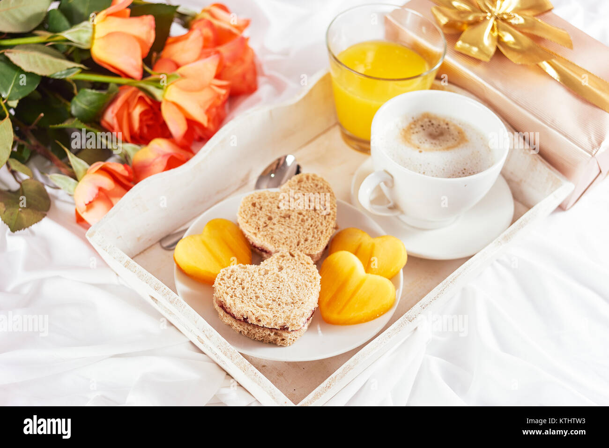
> How far is the metal spoon at x=262, y=181 from the wooden tray at x=236, y=175?
2.3 cm
> Let me know whether the glass of orange juice at x=378, y=63 is farther from the camera than 200 cm.
No
> How far into the scene is the white coffee cup, counting from the camera?
61.6 cm
> What's the camera's distance to the white plate at x=318, y=329?
59.0 cm
> How much distance lies between the glass of orange juice at x=378, y=63 and the white plate at x=318, y=329, point to point?
26.7 cm
